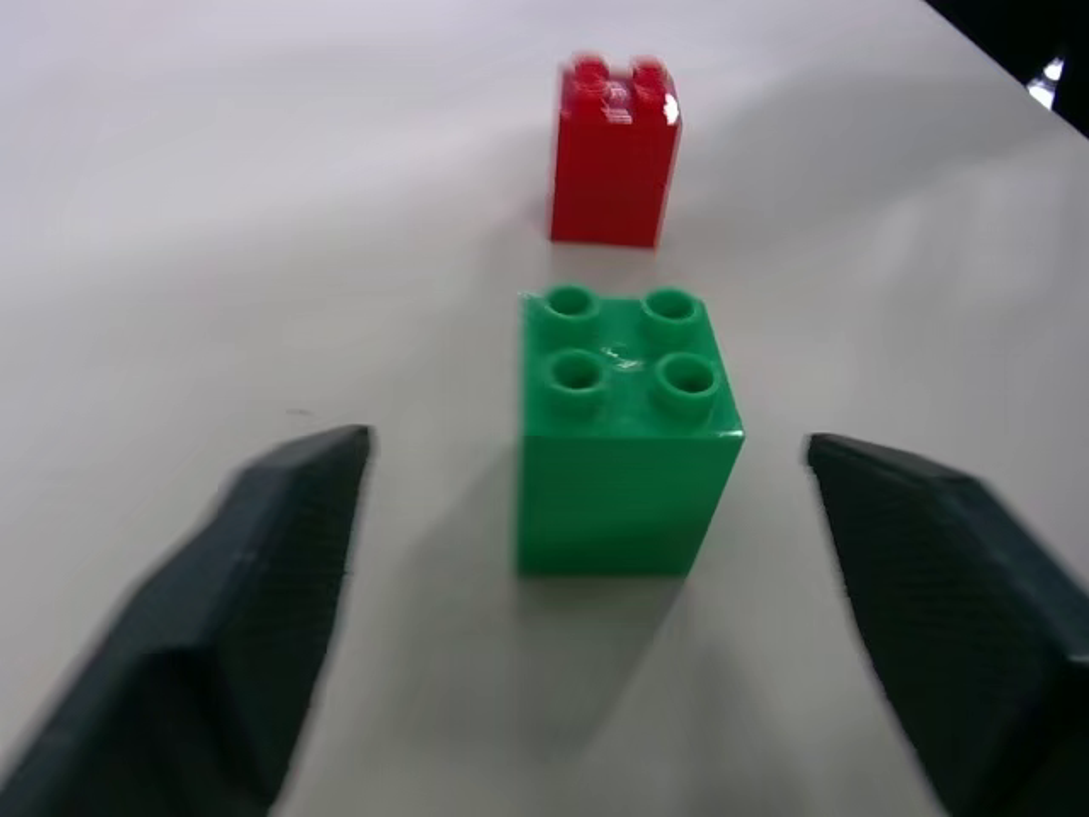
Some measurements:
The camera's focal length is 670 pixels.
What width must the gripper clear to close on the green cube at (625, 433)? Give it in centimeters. 3.2 centimeters
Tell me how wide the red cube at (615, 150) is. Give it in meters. 0.033 meters
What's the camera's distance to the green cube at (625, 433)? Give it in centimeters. 9.8 centimeters
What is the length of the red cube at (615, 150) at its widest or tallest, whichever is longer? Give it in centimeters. 4.8 centimeters
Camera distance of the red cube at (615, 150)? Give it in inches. 7.2 inches
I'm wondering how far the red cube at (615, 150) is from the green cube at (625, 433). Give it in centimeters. 11.3 centimeters
